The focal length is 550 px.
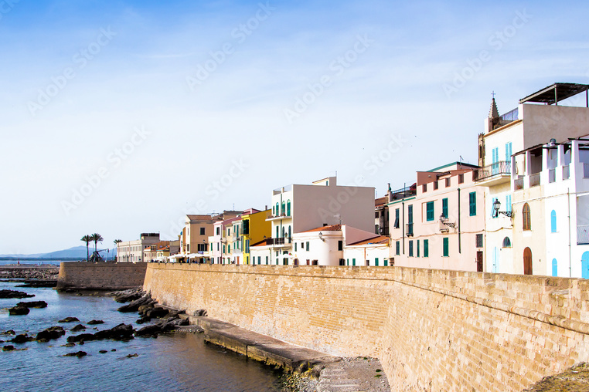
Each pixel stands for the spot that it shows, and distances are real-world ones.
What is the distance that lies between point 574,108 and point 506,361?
55.7ft

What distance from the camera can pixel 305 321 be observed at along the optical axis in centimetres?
2834

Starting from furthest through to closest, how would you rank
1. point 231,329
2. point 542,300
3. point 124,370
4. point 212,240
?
1. point 212,240
2. point 231,329
3. point 124,370
4. point 542,300

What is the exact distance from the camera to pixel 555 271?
18593 mm

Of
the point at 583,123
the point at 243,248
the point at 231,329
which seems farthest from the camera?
the point at 243,248

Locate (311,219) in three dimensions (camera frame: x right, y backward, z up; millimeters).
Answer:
(1358, -45685, -1971)

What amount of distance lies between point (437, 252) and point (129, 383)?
638 inches

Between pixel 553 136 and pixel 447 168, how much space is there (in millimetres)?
11125

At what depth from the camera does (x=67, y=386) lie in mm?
24568

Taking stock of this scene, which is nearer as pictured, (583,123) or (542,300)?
(542,300)

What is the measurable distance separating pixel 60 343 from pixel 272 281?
48.4 feet

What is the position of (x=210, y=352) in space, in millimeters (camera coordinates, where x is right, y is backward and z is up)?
(-4787, -31110, -8927)

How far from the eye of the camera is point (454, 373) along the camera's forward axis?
12.5 meters

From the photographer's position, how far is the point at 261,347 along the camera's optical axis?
28.1 meters

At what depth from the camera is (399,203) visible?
105 ft

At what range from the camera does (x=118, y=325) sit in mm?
40470

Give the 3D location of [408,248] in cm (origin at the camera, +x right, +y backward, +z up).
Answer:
(627, -3056, -289)

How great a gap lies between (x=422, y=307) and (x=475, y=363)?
5704 millimetres

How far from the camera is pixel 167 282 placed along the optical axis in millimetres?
55587

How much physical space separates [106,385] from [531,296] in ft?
69.3

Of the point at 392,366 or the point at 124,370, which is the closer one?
the point at 392,366

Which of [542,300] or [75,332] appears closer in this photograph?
[542,300]

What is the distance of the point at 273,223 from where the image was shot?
49192 millimetres
